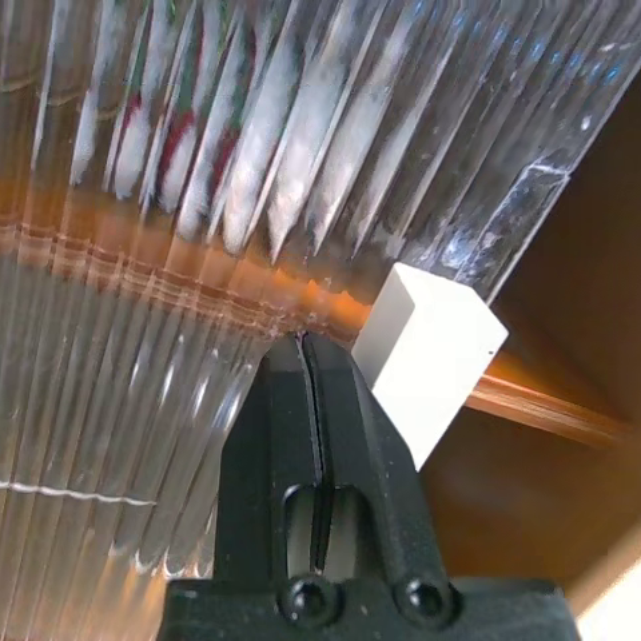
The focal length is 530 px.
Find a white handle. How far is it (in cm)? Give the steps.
Position in the image: (428, 361)
Edges: (363, 326), (468, 395)
Size in the image = sqrt((468 - 363)**2 + (395 - 326)**2) = 126 px
Physical size ~ 2.4 cm
Distance from the camera = focal length * physical size / size in the image = 530 * 2.4 / 126 = 10.1 cm
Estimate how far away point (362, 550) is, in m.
0.07
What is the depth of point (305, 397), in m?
0.08
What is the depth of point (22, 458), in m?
0.16
